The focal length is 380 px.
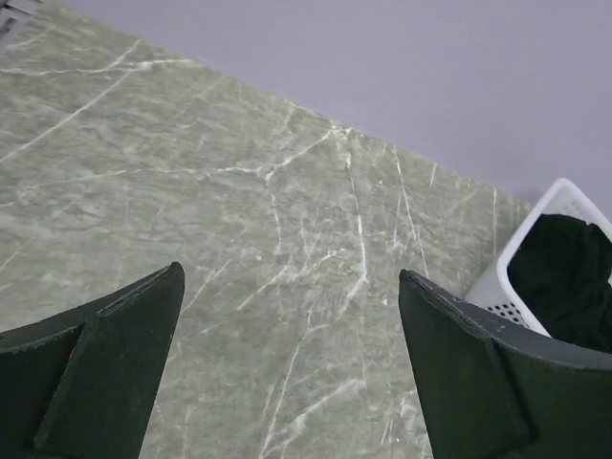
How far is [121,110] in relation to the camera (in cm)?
44.2

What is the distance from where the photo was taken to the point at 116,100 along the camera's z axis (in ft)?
1.458

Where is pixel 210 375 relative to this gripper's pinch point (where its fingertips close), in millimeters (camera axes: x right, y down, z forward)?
(-85, 121, 210)

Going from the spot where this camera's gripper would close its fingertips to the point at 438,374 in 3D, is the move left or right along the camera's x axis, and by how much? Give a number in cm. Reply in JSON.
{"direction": "right", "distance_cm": 4.3}

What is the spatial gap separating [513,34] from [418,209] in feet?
0.867

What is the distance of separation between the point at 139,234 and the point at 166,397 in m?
0.163

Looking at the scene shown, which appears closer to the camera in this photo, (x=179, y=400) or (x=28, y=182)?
(x=179, y=400)

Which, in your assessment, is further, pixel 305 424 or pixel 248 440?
pixel 305 424

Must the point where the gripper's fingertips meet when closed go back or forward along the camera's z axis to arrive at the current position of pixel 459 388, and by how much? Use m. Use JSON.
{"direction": "back", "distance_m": 0.059}

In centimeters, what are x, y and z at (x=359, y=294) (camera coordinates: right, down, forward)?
(6.9, 7.9, 47.7)

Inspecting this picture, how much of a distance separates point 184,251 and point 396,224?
0.312m

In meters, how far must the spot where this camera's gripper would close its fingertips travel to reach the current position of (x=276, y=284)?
0.287

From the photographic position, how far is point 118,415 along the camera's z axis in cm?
9.9

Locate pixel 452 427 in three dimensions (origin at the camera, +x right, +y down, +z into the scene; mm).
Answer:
(38, 50, 94)

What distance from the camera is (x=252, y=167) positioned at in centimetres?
49.0

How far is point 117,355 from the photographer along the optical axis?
98 millimetres

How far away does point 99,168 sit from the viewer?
0.399 m

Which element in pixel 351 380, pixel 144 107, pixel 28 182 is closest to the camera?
pixel 28 182

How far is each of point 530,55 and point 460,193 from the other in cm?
24.0

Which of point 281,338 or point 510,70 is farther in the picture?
point 510,70

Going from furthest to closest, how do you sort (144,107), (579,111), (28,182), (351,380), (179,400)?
(579,111)
(144,107)
(351,380)
(28,182)
(179,400)

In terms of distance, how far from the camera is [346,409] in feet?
1.323

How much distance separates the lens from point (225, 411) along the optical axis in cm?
35.1

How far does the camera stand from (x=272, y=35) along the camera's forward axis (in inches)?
19.65

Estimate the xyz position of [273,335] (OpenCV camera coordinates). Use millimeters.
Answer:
(-33, 111, 404)

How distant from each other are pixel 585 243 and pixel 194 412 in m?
0.612

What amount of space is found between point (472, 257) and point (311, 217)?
0.961 ft
